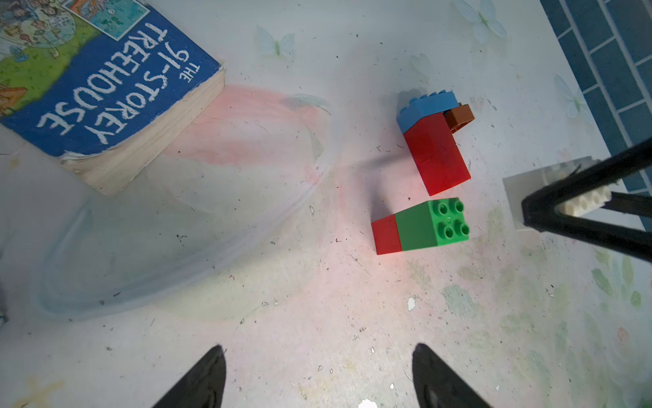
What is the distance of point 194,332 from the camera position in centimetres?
17.3

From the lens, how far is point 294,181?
22.0 cm

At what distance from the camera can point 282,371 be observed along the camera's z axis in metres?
0.187

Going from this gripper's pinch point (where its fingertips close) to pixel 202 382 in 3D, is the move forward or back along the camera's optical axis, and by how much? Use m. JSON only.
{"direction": "back", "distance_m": 0.022}

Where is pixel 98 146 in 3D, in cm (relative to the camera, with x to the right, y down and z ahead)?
(-13.7, -4.2, 14.2)

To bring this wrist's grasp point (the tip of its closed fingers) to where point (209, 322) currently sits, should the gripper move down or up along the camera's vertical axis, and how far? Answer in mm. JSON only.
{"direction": "down", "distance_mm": 25}

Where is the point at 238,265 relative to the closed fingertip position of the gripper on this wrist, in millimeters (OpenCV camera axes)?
(-67, -14, 96)

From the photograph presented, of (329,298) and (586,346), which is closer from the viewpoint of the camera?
(329,298)

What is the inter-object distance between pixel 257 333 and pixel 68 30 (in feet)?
0.801

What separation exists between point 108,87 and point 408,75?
12.13 inches

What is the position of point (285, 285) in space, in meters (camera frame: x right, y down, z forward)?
(-0.029, 0.055, 0.200)

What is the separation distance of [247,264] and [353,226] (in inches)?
4.16

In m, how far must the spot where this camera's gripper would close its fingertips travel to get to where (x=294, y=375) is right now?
0.119

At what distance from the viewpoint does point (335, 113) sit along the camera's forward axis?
0.817ft

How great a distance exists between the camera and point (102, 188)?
0.503ft

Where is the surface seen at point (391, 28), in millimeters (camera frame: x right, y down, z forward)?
(96, -235, 303)

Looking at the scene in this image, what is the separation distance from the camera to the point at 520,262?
29.9 centimetres

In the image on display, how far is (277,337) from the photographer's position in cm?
19.1

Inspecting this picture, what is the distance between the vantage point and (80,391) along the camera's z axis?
0.148 metres

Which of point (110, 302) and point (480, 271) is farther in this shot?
point (480, 271)

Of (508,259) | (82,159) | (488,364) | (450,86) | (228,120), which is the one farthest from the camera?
(450,86)

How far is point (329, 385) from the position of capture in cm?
19.6

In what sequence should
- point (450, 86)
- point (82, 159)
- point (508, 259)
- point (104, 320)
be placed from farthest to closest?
point (450, 86) > point (508, 259) > point (104, 320) > point (82, 159)

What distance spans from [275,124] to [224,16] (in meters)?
0.115

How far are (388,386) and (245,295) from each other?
0.154m

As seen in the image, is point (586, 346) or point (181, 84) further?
point (586, 346)

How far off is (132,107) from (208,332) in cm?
16.0
